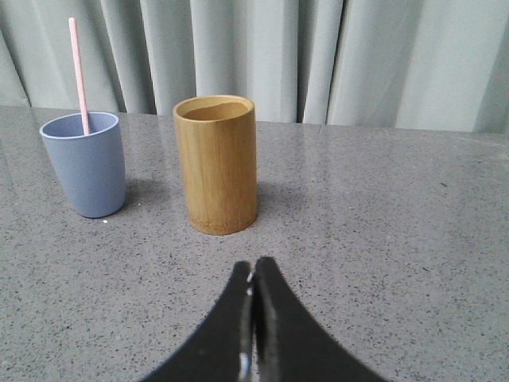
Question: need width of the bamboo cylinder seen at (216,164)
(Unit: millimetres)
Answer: 76 millimetres

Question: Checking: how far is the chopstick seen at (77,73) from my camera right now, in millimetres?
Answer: 440 millimetres

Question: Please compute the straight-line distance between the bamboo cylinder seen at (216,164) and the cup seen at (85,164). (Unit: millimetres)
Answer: 141 millimetres

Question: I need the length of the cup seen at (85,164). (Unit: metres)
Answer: 0.12 metres

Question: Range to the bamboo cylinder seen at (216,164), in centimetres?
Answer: 37 centimetres

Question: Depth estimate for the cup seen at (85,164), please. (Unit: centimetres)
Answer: 40 centimetres

